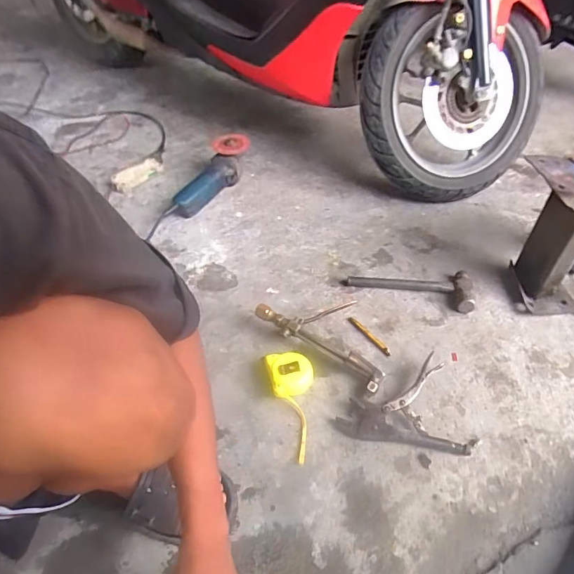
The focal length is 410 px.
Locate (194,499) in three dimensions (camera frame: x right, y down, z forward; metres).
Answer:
(-0.090, 0.210, 0.393)

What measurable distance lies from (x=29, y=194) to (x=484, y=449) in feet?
2.213

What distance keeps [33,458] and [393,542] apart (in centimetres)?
50.9

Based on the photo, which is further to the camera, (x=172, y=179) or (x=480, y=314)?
(x=172, y=179)

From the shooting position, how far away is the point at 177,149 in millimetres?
1276

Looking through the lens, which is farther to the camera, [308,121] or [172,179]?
[308,121]

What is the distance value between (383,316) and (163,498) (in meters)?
0.510

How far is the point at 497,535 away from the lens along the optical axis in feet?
1.719

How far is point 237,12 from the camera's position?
43.84 inches

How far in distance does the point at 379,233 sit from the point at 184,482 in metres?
0.770

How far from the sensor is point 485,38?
0.903 metres

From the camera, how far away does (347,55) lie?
1.168 meters

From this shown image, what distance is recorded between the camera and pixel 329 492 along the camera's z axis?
1.909ft

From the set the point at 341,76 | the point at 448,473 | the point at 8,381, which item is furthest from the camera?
the point at 341,76

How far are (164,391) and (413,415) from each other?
529 mm

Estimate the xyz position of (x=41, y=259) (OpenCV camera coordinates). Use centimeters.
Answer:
(-10.3, -1.0, 18.9)

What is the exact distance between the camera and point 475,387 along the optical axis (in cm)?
70.2

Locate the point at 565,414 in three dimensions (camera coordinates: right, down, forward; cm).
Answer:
(48.3, 22.0, 65.3)

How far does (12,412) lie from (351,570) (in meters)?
0.500

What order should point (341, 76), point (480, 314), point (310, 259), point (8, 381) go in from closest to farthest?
point (8, 381) < point (480, 314) < point (310, 259) < point (341, 76)

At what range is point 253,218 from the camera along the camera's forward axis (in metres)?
1.049

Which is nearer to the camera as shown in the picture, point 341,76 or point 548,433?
point 548,433

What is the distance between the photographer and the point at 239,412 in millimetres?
673
